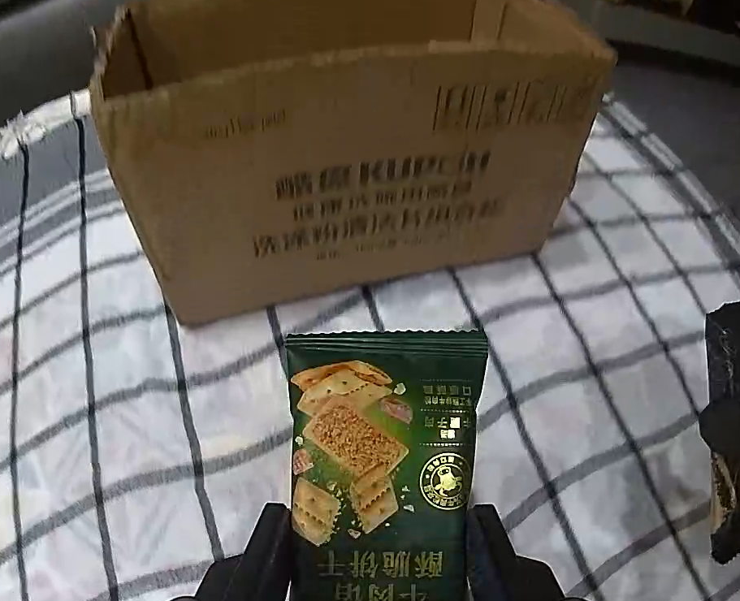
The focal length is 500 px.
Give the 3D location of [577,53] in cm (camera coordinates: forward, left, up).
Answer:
(19.3, -9.1, 11.6)

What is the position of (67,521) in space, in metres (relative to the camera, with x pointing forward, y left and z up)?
(0.212, 0.164, -0.110)

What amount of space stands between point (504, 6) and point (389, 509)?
30.2cm

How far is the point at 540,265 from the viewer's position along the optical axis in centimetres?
31.8

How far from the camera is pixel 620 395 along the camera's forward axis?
0.872 ft

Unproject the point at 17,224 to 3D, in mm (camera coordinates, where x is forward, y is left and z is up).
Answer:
(339, 290, 77)

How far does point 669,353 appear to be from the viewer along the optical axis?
0.933 ft

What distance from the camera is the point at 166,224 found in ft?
0.69

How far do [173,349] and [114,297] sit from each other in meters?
0.06

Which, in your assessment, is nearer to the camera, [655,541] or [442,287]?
[655,541]

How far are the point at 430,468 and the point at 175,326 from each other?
0.21 metres

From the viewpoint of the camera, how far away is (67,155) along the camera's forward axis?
0.39 m

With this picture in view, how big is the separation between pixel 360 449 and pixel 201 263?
0.16 meters

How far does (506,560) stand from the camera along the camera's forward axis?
0.09 metres

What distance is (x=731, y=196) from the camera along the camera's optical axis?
1551 millimetres

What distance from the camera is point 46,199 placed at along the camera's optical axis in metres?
0.35

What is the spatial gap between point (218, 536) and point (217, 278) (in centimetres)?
13.0

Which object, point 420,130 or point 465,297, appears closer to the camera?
point 420,130

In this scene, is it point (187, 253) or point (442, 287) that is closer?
point (187, 253)

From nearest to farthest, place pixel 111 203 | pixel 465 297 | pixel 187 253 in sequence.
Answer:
pixel 187 253 → pixel 465 297 → pixel 111 203

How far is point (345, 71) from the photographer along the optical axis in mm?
178

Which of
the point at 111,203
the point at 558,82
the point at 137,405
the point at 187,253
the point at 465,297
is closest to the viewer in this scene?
the point at 558,82
